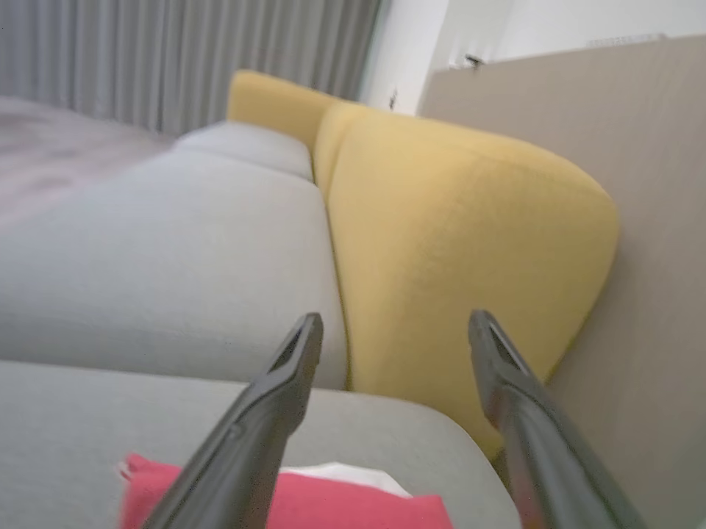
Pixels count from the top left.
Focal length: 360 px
Which of the point at (287, 117) and the point at (81, 414) is at the front, depth-wise? Format: JSON

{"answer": "point at (81, 414)"}

Which of the point at (178, 45) and the point at (19, 449) is at the front, depth-wise? Format: JSON

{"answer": "point at (19, 449)"}

Which of the point at (198, 84) and the point at (38, 379) is at the front, depth-wise? Format: JSON

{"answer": "point at (38, 379)"}

Estimate, in the real 3D scene, the distance from the point at (198, 84) to the point at (38, 379). I need it in m. Format: JSON

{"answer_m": 3.37}

What is the distance between the camera and the point at (430, 25)? I need it in m. Format: JSON

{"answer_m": 1.63}

Report the point-to-point distance between the point at (81, 414) and the point at (287, 117). I need it in m. Format: JSON

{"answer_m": 2.47}

